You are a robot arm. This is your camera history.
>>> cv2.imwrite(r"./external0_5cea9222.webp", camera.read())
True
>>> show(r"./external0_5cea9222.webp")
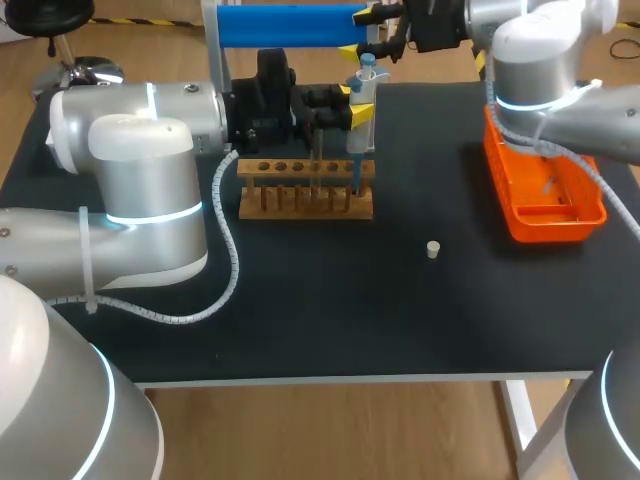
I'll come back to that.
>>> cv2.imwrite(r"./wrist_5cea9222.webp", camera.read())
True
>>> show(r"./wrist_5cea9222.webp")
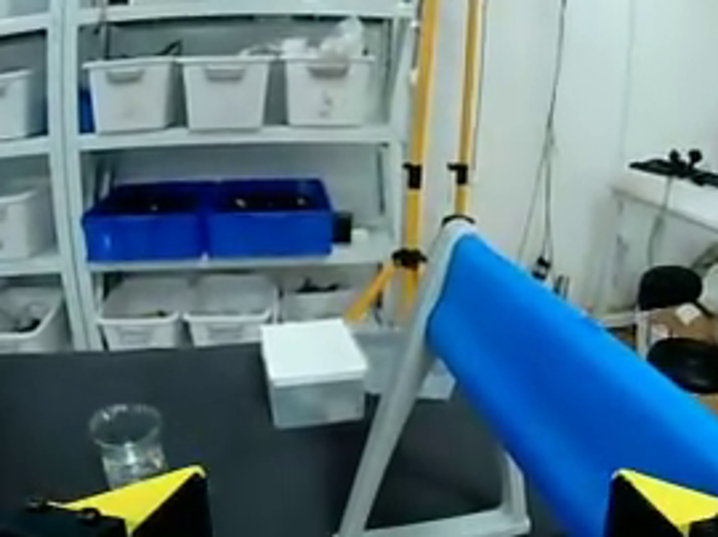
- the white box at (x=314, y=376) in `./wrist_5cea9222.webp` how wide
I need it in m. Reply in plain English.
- About 0.106 m across.
